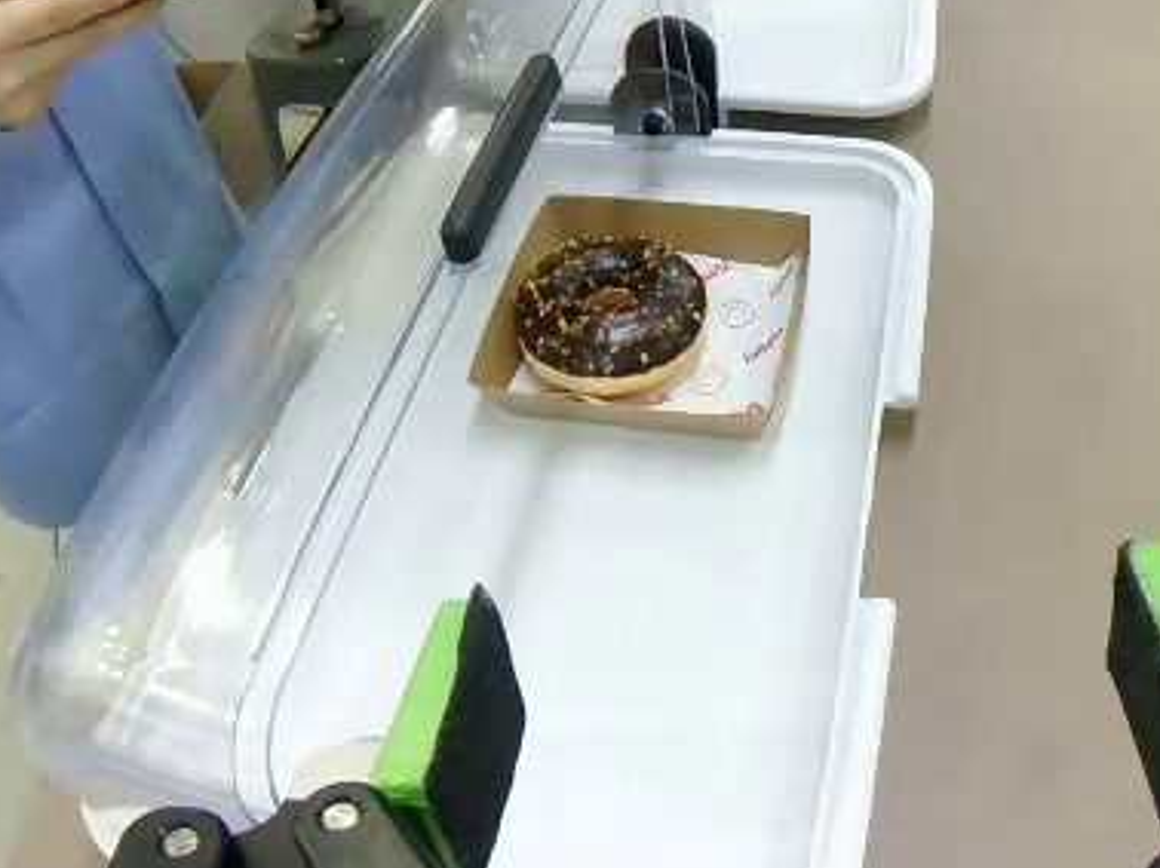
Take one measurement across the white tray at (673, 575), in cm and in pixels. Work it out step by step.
True span ≈ 23.6 cm
Edges: (319, 522), (856, 580)
Apparent span = √((856 − 319)² + (580 − 522)²) = 540 px
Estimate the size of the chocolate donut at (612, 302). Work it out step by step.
True span ≈ 9.3 cm
Edges: (517, 317), (704, 317)
Apparent span = 704 − 517 = 187 px
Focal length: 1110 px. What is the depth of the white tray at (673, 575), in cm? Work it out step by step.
Distance from the camera = focal length × true span / apparent span = 1110 × 23.6 / 540 = 48.5 cm
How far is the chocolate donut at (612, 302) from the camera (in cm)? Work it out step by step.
Distance from the camera = focal length × true span / apparent span = 1110 × 9.3 / 187 = 55.2 cm
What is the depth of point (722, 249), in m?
0.589
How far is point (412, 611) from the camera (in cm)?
43.8
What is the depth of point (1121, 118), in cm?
70.7
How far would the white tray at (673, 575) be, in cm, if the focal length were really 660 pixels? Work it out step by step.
Distance from the camera = focal length × true span / apparent span = 660 × 23.6 / 540 = 28.8 cm
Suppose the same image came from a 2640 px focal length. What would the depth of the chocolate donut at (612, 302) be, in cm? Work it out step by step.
Distance from the camera = focal length × true span / apparent span = 2640 × 9.3 / 187 = 131.3 cm
